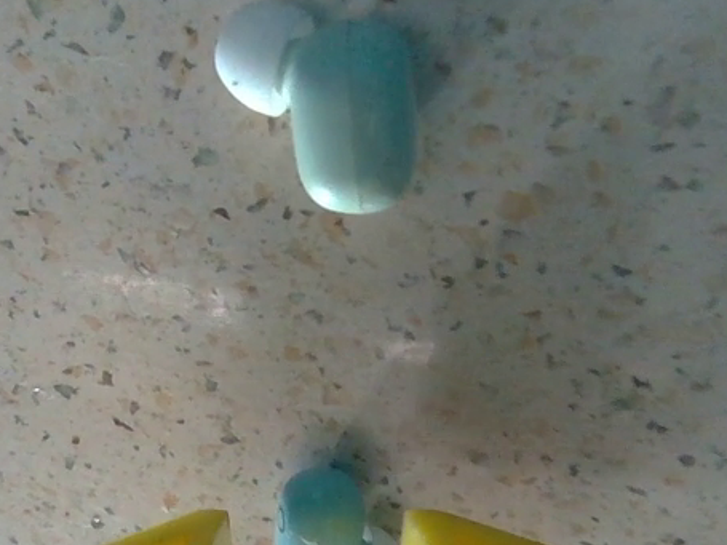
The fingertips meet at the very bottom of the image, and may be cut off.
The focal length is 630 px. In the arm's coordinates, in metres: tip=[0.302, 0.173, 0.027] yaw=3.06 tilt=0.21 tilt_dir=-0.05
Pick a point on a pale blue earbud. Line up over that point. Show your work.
Pale blue earbud: pixel (317, 521)
Going straight down, the gripper lands at: (326, 499)
Error right in the picture ~ -0.001 m
Error up in the picture ~ -0.003 m
Picture right, in the arm's axes = (cos(yaw), sin(yaw)) = (cos(3.06), sin(3.06)) = (-0.997, 0.082)
Picture up, in the arm's axes = (-sin(yaw), cos(yaw)) = (-0.082, -0.997)
Move = error right * picture right + error up * picture up = -0.001 * (-0.997, 0.082) + (-0.003) * (-0.082, -0.997) = (0.001, 0.003) m
Target = tip + move = (0.302, 0.173) + (0.001, 0.003) = (0.303, 0.176) m
Distance to move = sqrt(0.001**2 + 0.003**2) = 0.003 m
Lined up to begin with (within 0.02 m)? 0.003 < 0.02, so yes
